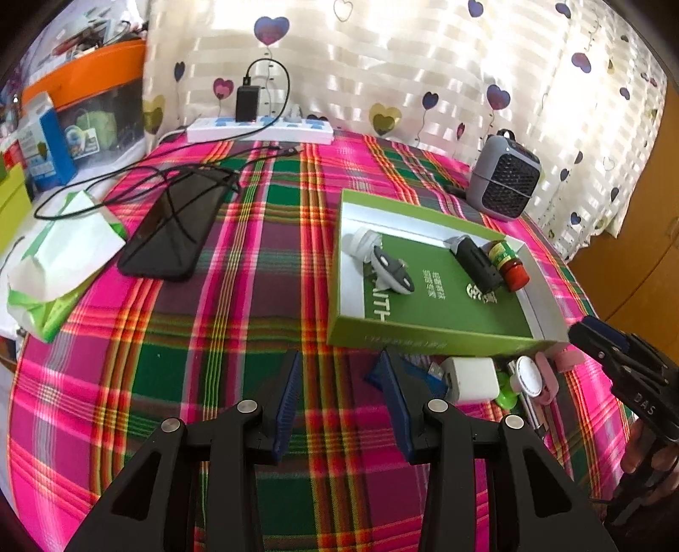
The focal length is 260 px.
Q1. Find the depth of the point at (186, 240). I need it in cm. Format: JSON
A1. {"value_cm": 19.2}

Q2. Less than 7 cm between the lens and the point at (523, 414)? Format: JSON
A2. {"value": false}

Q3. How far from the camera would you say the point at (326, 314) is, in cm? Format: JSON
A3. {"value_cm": 18.6}

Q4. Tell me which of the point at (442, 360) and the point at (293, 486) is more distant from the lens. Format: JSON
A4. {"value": "point at (442, 360)"}

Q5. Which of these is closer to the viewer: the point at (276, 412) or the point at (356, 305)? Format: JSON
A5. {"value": "point at (276, 412)"}

